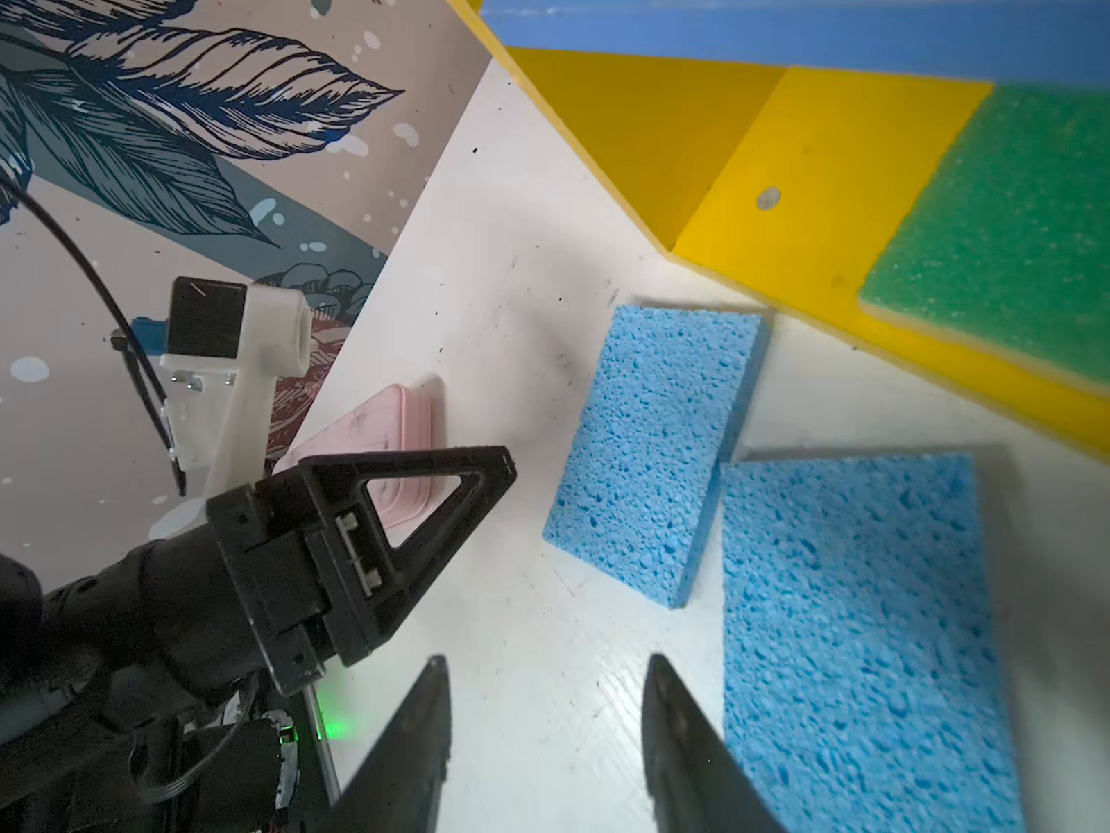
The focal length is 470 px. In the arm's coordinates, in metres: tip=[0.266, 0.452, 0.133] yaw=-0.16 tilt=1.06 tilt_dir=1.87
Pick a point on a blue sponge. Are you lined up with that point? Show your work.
Blue sponge: pixel (865, 716)
Spot straight below the gripper: (721, 657)
Error right in the picture ≈ 0.042 m
Error up in the picture ≈ -0.014 m
Picture right, in the arm's axes = (cos(yaw), sin(yaw)) = (cos(-0.16), sin(-0.16)) = (0.987, -0.159)
Picture up, in the arm's axes = (-sin(yaw), cos(yaw)) = (0.159, 0.987)
Move = error right × picture right + error up × picture up = 0.042 × (0.987, -0.159) + (-0.014) × (0.159, 0.987) = (0.039, -0.020) m
New position = tip + move = (0.266, 0.452) + (0.039, -0.020) = (0.305, 0.432) m
Length of the move = √(0.039² + (-0.020)²) = 0.044 m
Lined up (within 0.02 m)? 0.044 ≥ 0.02, so no
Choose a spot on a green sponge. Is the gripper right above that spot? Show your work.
Green sponge: pixel (1050, 253)
Spot straight below the gripper: (721, 657)
Error right in the picture ≈ 0.115 m
Error up in the picture ≈ 0.097 m
Picture right, in the arm's axes = (cos(yaw), sin(yaw)) = (cos(-0.16), sin(-0.16)) = (0.987, -0.159)
Picture up, in the arm's axes = (-sin(yaw), cos(yaw)) = (0.159, 0.987)
Move = error right × picture right + error up × picture up = 0.115 × (0.987, -0.159) + 0.097 × (0.159, 0.987) = (0.129, 0.077) m
New position = tip + move = (0.266, 0.452) + (0.129, 0.077) = (0.395, 0.529) m
Length of the move = √(0.129² + 0.077²) = 0.150 m
Lined up (within 0.02 m)? 0.150 ≥ 0.02, so no
